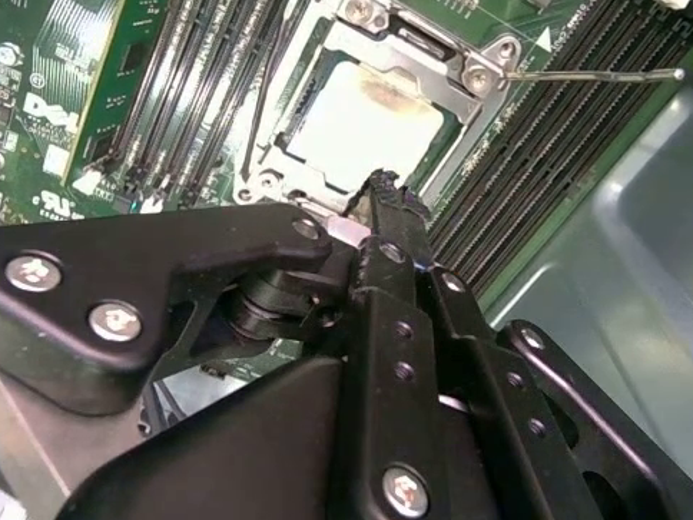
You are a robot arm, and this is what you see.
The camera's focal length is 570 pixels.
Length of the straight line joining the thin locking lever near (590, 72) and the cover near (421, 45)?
5.9 cm
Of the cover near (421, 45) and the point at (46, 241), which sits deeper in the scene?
The cover near (421, 45)
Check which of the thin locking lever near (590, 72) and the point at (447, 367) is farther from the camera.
The thin locking lever near (590, 72)
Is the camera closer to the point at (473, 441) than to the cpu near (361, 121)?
Yes
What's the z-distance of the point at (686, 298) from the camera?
16.8 cm
